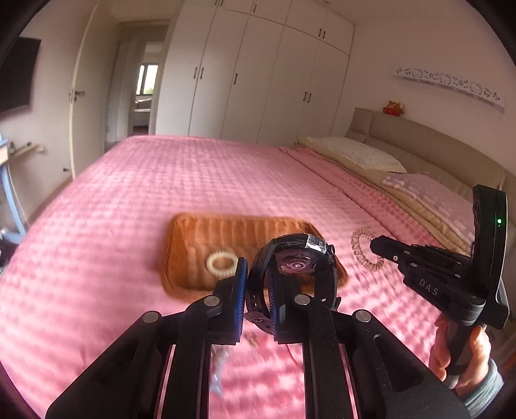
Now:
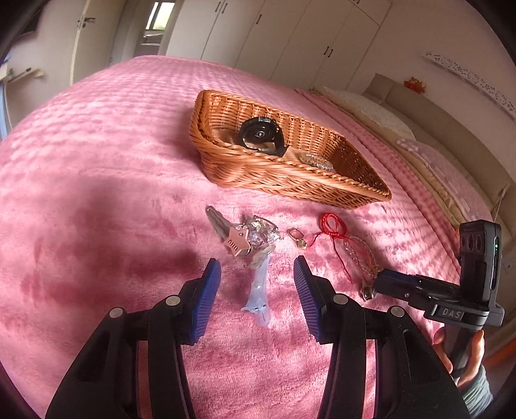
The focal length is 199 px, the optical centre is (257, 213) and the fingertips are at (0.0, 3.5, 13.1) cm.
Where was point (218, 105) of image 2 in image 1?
[188, 225]
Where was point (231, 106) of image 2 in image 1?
[200, 225]
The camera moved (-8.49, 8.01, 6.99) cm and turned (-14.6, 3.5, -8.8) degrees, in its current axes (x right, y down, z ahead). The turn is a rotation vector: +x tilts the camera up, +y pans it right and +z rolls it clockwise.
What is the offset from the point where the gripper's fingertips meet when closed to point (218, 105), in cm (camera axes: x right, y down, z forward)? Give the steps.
In image 1: (188, 225)
Lens distortion: too large to triangulate
Depth ≈ 27.1 cm
Right of the camera ≈ -6.1 cm
Down from the camera ≈ -16.8 cm
Offset = (right, down, depth) - fingertips = (-6.1, -16.8, 27.1) - (0.0, 3.5, 13.1) = (-6.1, -20.3, 14.0) cm
Would closing now pinch that exact spot? no
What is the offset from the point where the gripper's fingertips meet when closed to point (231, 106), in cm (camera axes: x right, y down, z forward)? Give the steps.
In image 1: (200, 225)
Lens distortion: too large to triangulate
Depth ≈ 28.0 cm
Right of the camera ≈ -4.2 cm
Down from the camera ≈ -16.9 cm
Offset = (right, down, depth) - fingertips = (-4.2, -16.9, 28.0) - (0.0, 3.5, 13.1) = (-4.2, -20.4, 14.9) cm
Would closing now pinch that exact spot? no
